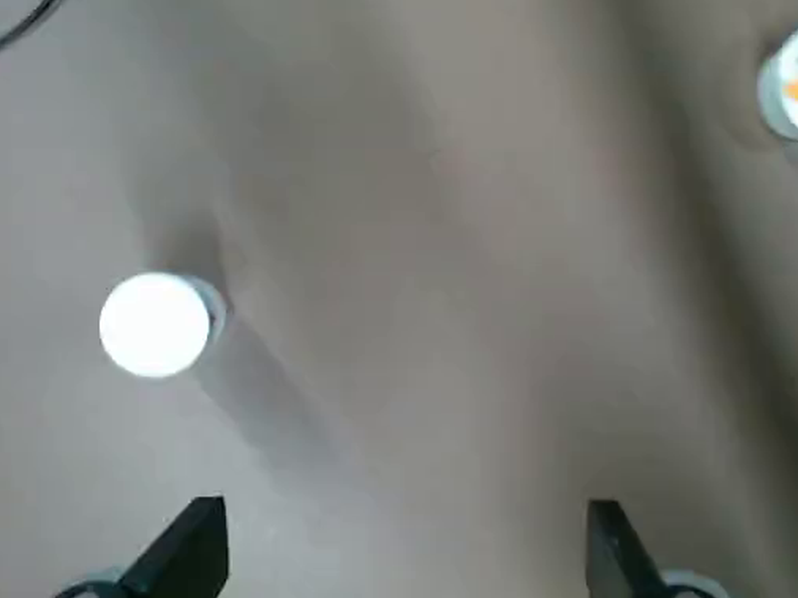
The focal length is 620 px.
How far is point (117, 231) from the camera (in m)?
0.501
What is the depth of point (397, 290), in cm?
56.5
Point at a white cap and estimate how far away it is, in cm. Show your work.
Location: (154, 317)
Edge pixels: (100, 325), (210, 325)
Size in the image = 210 - 100 = 110 px
True size: about 5.9 cm
Distance from the camera = focal length * true size / size in the image = 620 * 5.9 / 110 = 33.3 cm
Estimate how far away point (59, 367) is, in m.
0.496
